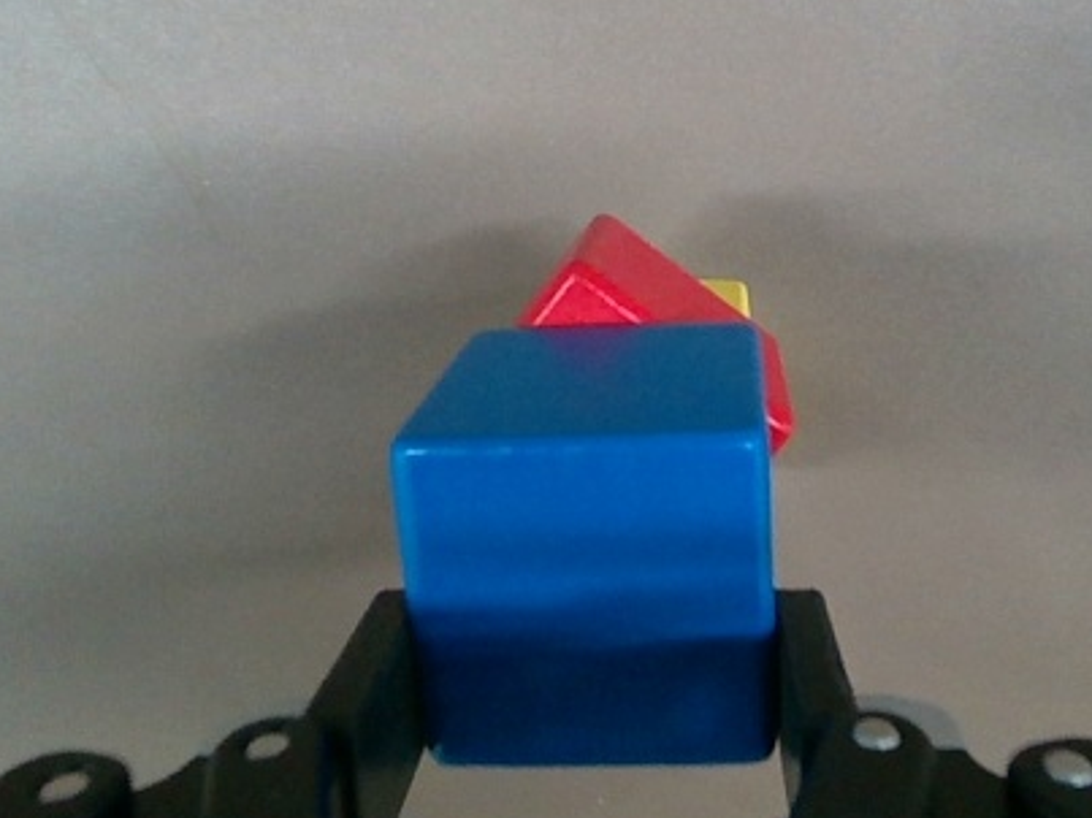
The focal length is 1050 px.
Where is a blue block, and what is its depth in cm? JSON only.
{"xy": [581, 469], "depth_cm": 14.1}
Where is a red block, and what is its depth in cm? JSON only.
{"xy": [616, 277], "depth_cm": 19.1}
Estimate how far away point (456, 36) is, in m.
0.269
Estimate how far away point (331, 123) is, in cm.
27.6
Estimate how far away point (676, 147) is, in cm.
27.3
